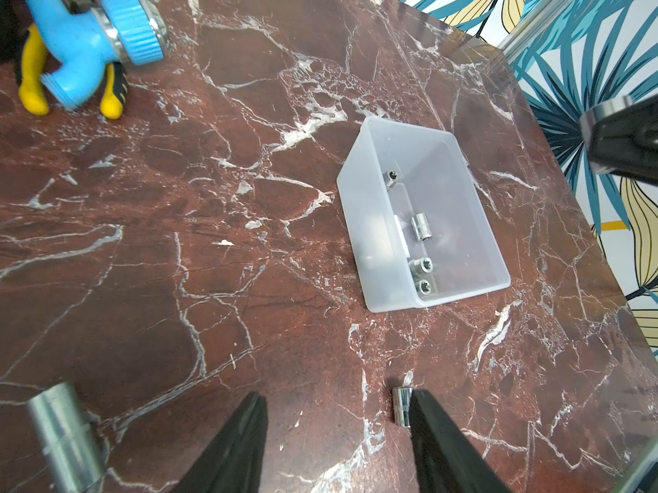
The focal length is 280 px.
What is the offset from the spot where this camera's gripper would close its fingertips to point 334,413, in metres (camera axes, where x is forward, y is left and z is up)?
(0.108, -0.002, -0.065)

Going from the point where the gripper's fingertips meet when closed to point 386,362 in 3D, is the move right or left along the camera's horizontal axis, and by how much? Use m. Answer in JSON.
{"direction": "right", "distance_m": 0.047}

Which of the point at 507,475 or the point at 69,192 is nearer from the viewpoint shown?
the point at 69,192

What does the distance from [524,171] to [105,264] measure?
572 millimetres

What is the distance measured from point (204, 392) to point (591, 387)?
45.3 centimetres

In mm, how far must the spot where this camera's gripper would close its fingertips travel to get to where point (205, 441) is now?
121

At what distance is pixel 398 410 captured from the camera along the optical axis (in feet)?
0.710

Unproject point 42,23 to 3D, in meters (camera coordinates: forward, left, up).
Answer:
(0.180, 0.181, 0.132)

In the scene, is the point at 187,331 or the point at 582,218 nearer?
the point at 187,331

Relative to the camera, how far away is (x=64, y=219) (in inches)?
6.93

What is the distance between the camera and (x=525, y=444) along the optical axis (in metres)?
0.267

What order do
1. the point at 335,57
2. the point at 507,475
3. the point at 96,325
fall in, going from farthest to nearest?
1. the point at 335,57
2. the point at 507,475
3. the point at 96,325

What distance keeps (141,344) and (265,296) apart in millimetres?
79

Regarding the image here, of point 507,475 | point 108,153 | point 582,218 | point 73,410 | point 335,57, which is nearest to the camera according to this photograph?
point 73,410

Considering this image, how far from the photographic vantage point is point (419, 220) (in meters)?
0.287

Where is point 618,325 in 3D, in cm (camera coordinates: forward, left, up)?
(42.5, -46.2, -11.7)

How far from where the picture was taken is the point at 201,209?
0.700 ft

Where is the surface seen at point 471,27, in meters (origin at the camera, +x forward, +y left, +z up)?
(0.593, -0.313, 0.449)

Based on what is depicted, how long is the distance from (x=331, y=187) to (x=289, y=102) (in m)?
0.098

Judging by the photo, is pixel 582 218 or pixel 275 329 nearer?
pixel 275 329

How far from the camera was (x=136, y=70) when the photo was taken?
0.229m

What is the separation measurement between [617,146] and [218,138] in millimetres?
254

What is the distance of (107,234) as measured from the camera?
0.599ft

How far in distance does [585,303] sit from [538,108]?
445mm

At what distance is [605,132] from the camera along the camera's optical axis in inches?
4.31

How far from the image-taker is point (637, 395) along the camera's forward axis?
380mm

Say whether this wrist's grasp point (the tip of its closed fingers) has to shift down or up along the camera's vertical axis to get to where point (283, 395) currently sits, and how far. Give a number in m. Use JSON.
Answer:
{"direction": "down", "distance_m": 0.047}
